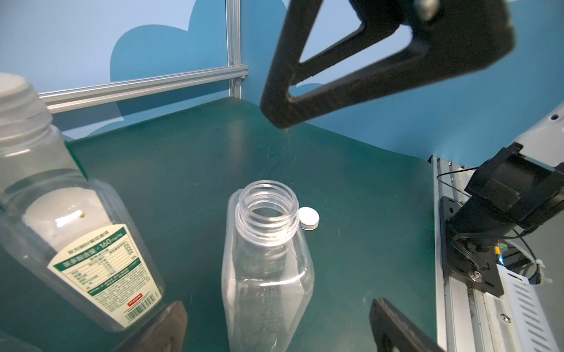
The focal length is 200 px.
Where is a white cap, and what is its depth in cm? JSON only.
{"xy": [308, 214], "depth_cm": 32.3}
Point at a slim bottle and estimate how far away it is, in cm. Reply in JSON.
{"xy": [69, 232], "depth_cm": 11.9}
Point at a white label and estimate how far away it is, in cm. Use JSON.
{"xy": [100, 264], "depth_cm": 14.0}
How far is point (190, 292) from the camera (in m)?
0.22
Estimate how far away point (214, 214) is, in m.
0.31
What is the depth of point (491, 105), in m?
0.43
